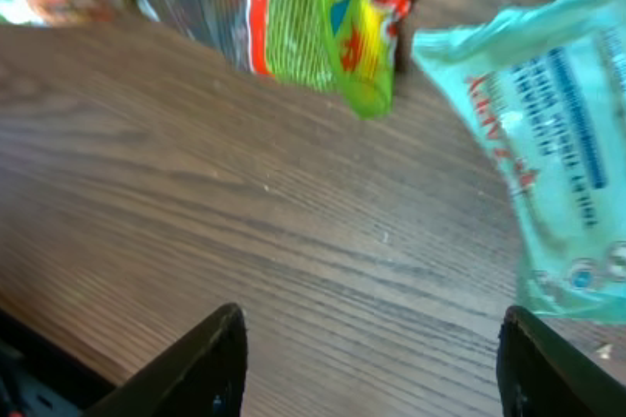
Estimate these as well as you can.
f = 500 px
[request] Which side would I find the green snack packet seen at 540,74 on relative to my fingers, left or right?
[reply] Right for the green snack packet seen at 540,74.
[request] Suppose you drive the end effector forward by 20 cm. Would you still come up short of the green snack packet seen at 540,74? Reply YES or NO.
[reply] NO
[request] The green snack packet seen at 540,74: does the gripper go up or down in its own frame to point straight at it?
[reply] It's up.
